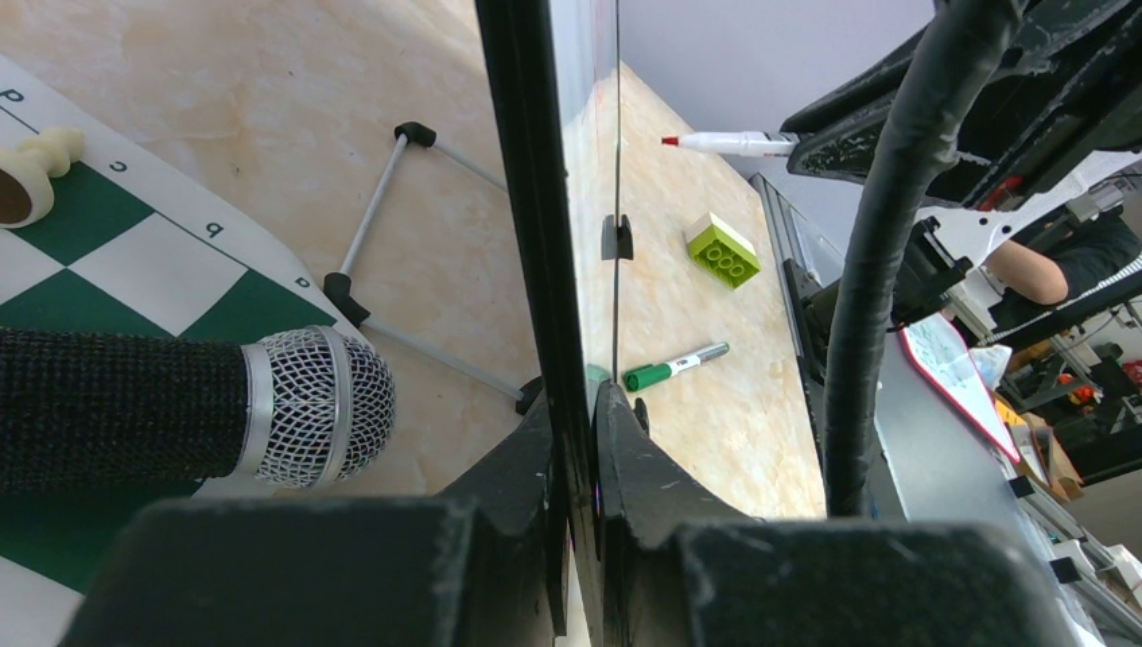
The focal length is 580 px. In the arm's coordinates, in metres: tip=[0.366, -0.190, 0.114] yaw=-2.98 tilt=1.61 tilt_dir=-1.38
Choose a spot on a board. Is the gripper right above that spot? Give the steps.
Board: pixel (144, 262)
Spot straight below the gripper: (409, 534)
Offset right in the picture ≈ -0.115 m
Offset up in the picture ≈ 0.062 m
Picture right, in the arm's axes = (cos(yaw), sin(yaw)) = (cos(-2.98), sin(-2.98)) = (-0.987, -0.161)
Picture up, in the arm's axes = (-sin(yaw), cos(yaw)) = (0.161, -0.987)
Move = offset right × picture right + offset up × picture up = -0.115 × (-0.987, -0.161) + 0.062 × (0.161, -0.987) = (0.123, -0.043) m
Target = tip + move = (0.366, -0.190) + (0.123, -0.043) = (0.489, -0.233) m
Distance to move = √(0.123² + (-0.043)²) = 0.130 m
Lined up (within 0.02 m)? 0.130 ≥ 0.02, so no
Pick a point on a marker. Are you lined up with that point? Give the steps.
Marker: pixel (652, 374)
Spot straight below the gripper: (409, 534)
Offset right in the picture ≈ 0.135 m
Offset up in the picture ≈ 0.139 m
Picture right, in the arm's axes = (cos(yaw), sin(yaw)) = (cos(-2.98), sin(-2.98)) = (-0.987, -0.161)
Picture up, in the arm's axes = (-sin(yaw), cos(yaw)) = (0.161, -0.987)
Move = offset right × picture right + offset up × picture up = 0.135 × (-0.987, -0.161) + 0.139 × (0.161, -0.987) = (-0.111, -0.159) m
Target = tip + move = (0.366, -0.190) + (-0.111, -0.159) = (0.255, -0.349) m
Distance to move = √((-0.111)² + (-0.159)²) = 0.194 m
Lined up (within 0.02 m)? 0.194 ≥ 0.02, so no
